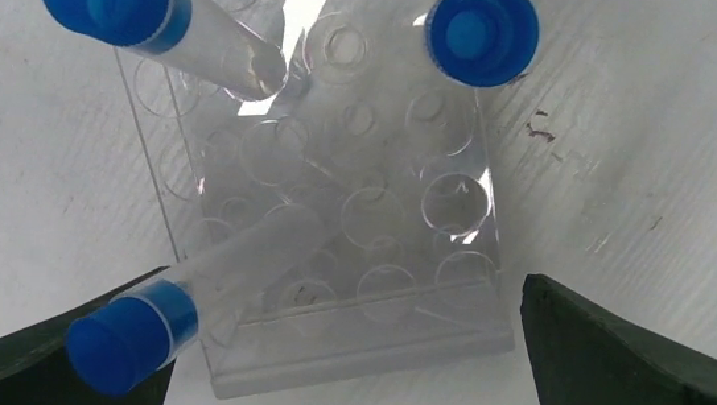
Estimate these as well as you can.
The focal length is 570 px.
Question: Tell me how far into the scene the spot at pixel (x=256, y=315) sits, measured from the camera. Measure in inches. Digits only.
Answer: 6.8

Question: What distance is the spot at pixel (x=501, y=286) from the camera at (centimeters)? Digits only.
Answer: 17.0

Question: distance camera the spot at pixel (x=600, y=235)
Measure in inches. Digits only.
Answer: 6.5

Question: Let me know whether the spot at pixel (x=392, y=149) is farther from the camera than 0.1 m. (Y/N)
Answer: Y

